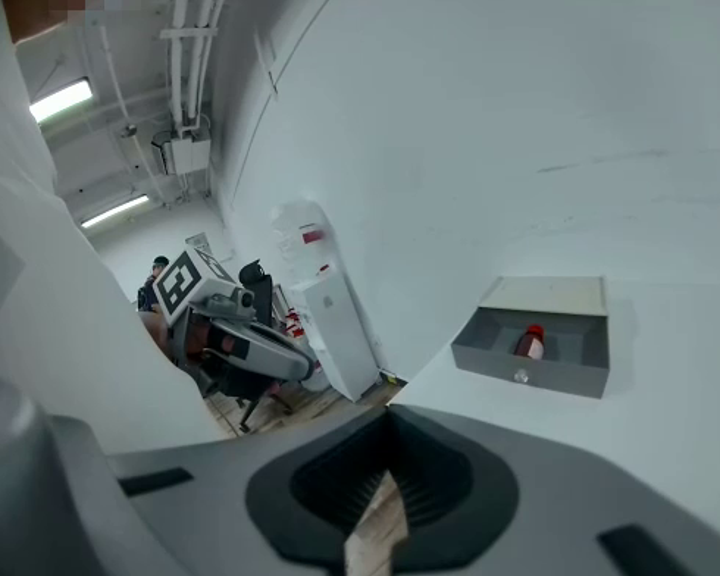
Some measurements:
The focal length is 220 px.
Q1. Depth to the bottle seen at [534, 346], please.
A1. approximately 24.0 cm

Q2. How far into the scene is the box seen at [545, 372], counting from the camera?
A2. approximately 20.1 cm

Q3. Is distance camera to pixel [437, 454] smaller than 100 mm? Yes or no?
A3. yes

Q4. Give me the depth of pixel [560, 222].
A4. approximately 38.5 cm

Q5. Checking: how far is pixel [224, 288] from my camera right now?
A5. approximately 21.6 cm

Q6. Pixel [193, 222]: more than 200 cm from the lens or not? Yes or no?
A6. yes

